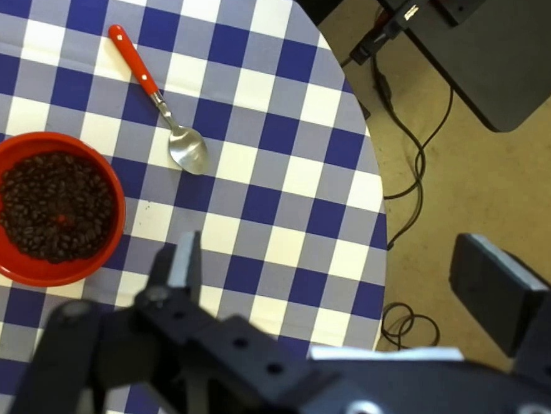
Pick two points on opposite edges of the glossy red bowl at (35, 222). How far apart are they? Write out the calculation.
Real size ≈ 15.9 cm
Edge pixels: (3, 274), (85, 144)
Size in pixels = sqrt((85 - 3)^2 + (274 - 144)^2) = 154 px
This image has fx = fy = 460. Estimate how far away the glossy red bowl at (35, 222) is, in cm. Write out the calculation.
Depth = focal length * real size / size in pixels = 460 * 15.9 / 154 = 47.5 cm
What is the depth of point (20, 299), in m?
0.532
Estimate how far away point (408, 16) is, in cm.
47.5
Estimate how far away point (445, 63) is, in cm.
52.8
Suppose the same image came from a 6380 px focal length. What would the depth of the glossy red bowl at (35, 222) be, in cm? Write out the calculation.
Depth = focal length * real size / size in pixels = 6380 * 15.9 / 154 = 658.7 cm
